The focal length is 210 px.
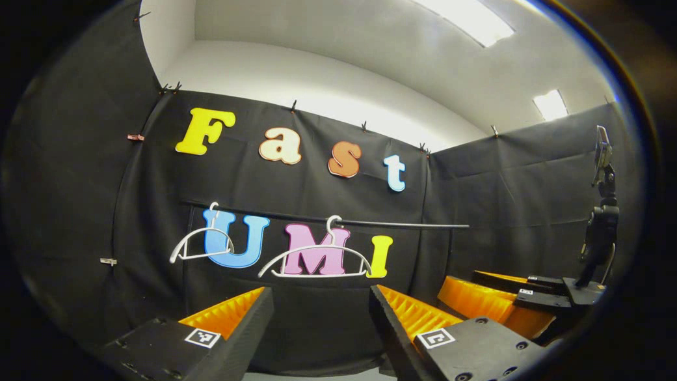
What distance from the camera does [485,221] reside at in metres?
0.786

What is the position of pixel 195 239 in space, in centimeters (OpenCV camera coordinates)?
(-60.9, 24.0, 71.7)

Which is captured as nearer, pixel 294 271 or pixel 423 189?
pixel 294 271

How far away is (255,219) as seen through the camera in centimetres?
84.0

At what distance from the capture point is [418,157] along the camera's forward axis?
4.308 feet

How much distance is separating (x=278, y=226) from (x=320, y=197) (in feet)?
0.851

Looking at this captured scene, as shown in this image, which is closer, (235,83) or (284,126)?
(284,126)

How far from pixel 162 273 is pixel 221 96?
1.093 metres

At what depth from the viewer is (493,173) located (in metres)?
0.848

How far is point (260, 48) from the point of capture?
5.055ft

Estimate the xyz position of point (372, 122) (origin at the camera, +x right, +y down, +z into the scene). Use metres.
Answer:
(0.250, -0.550, 1.413)

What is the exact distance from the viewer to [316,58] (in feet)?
5.666

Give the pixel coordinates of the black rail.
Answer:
[400,225]

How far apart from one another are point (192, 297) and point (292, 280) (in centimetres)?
48.3

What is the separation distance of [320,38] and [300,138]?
1.647m

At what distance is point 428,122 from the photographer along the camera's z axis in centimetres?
182.7

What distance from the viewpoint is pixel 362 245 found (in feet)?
3.247

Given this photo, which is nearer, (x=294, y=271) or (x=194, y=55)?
(x=294, y=271)
